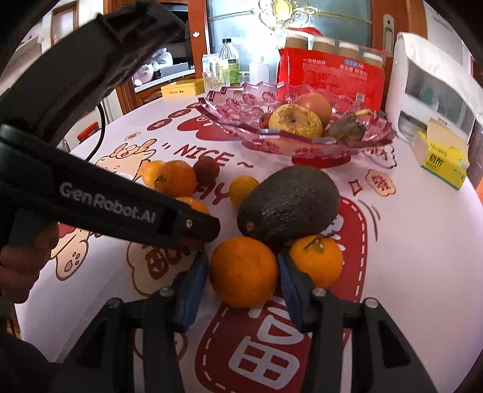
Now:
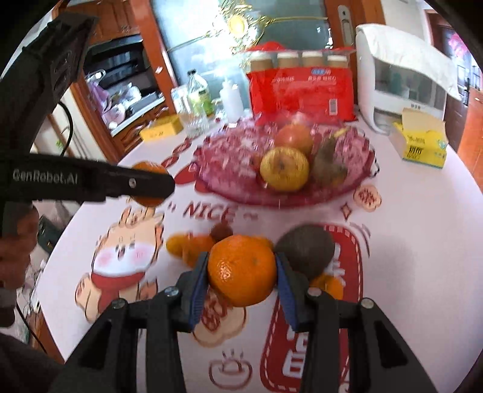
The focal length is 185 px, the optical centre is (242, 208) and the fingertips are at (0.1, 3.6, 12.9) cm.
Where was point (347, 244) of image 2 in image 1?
[352, 218]
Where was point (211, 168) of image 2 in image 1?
[217, 109]
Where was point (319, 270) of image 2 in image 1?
[316, 226]
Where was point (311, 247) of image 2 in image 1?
[310, 189]
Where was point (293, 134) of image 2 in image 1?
[311, 102]
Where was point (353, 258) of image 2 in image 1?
[358, 237]
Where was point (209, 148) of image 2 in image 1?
[222, 95]
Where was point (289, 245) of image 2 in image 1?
[281, 181]
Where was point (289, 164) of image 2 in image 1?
[300, 119]
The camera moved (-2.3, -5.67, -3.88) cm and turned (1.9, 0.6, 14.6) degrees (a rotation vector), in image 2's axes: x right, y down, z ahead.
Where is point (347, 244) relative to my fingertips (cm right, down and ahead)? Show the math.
Match in image 1: (352, 218)
Lens distortion: too large to triangulate
Depth by eye ≈ 20.1 cm
Right of the camera ≈ 13.2 cm
Down from the camera ≈ 4.5 cm
Offset = (right, down, depth) - fingertips = (13.2, 4.5, 20.1) - (0.1, 3.6, 12.9) = (13.1, 0.9, 7.2) cm
Between the fingers? no
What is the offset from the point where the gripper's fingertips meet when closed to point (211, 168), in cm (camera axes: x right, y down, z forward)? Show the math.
Match in image 1: (217, 109)
Lens distortion: too large to triangulate
Depth by eye ≈ 27.9 cm
Right of the camera ≈ -4.7 cm
Down from the camera ≈ -6.2 cm
Offset = (right, down, depth) - fingertips = (-4.7, -6.2, 27.9) - (0.1, 3.6, 12.9) = (-4.8, -9.8, 15.0) cm
Between the fingers? no
